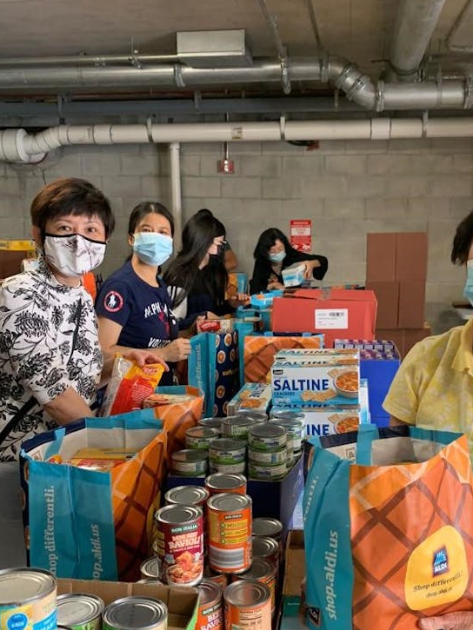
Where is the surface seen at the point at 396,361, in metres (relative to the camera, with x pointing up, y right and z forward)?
(-0.18, 0.63, 2.41)

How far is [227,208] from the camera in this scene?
656cm

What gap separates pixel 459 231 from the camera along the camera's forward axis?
1.50 metres

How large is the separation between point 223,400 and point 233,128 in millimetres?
3845

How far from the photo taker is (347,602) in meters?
0.92

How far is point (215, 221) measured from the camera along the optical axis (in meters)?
3.64

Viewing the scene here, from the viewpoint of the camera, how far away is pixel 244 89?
246 inches

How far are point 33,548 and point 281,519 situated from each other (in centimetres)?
51

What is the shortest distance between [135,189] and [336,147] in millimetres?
2144

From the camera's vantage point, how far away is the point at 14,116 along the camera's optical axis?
6.50 m

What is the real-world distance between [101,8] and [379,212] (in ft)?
10.8

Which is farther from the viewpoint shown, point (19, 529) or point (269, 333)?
point (269, 333)

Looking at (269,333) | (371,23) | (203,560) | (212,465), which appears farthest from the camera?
(371,23)

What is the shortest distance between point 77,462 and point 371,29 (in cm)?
434

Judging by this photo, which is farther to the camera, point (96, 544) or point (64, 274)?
point (64, 274)

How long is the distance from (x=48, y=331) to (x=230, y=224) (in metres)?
4.95

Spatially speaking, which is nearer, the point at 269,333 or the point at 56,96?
the point at 269,333

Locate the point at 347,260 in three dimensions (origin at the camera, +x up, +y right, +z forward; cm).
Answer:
(57, 116, 645)

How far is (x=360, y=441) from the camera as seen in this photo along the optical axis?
3.71 feet

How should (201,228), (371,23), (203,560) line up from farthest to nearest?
(371,23) > (201,228) > (203,560)

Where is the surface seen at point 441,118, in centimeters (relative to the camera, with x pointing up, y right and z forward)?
(179, 187, 569)

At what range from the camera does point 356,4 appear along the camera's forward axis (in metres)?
4.16

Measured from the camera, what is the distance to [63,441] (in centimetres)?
138
